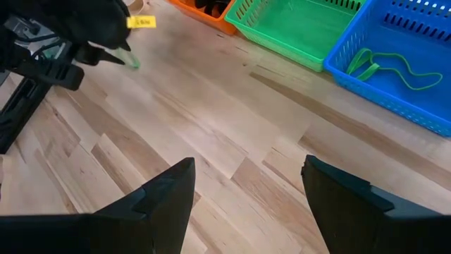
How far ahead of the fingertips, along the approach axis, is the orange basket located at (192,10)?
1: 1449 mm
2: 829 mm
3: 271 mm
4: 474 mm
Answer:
3
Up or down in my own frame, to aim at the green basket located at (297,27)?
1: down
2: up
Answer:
2
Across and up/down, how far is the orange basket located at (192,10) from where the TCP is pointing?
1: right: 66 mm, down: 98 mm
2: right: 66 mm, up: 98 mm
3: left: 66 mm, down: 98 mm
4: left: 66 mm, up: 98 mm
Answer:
4
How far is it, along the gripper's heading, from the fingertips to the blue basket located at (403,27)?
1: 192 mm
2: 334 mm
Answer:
1
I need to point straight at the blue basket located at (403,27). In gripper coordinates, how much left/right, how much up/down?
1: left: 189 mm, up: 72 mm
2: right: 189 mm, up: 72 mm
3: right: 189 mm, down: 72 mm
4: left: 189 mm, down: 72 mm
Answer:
2
